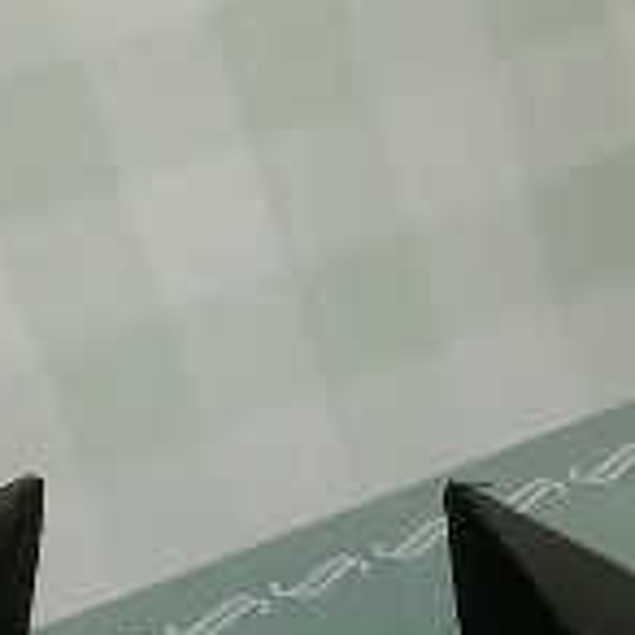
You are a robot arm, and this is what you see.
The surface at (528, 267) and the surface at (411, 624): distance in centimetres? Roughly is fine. approx 12 centimeters
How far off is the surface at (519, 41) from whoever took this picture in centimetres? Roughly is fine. I'd estimate 31 centimeters.
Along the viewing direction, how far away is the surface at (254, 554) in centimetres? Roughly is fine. About 32 centimeters from the camera.
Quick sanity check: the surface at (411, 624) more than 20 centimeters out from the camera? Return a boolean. True
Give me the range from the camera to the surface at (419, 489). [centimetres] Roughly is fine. Looks like 32 centimeters.
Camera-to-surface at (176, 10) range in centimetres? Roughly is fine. 29 centimeters or so.
